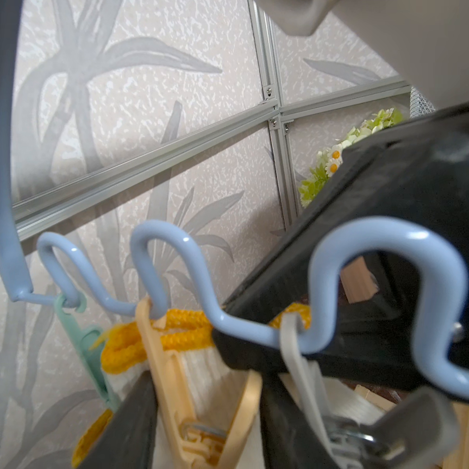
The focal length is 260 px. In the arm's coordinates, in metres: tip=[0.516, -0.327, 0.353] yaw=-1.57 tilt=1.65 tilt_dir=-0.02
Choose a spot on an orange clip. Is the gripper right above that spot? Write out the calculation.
Orange clip: pixel (203, 446)
Going straight down, the gripper lands at: (208, 382)
Error right in the picture: about -0.005 m
Error up in the picture: about -0.014 m
Picture right, in the arm's axes = (cos(yaw), sin(yaw)) = (cos(-1.57), sin(-1.57)) = (0.001, -1.000)
Picture up, in the arm's axes = (-sin(yaw), cos(yaw)) = (1.000, 0.001)
Move = error right * picture right + error up * picture up = -0.005 * (0.001, -1.000) + (-0.014) * (1.000, 0.001) = (-0.014, 0.005) m
Goal = tip + move = (0.516, -0.327) + (-0.014, 0.005) = (0.502, -0.322) m
Distance to move = sqrt((-0.014)^2 + 0.005^2) = 0.015 m
Lined up (within 0.02 m)? 0.015 < 0.02, so yes
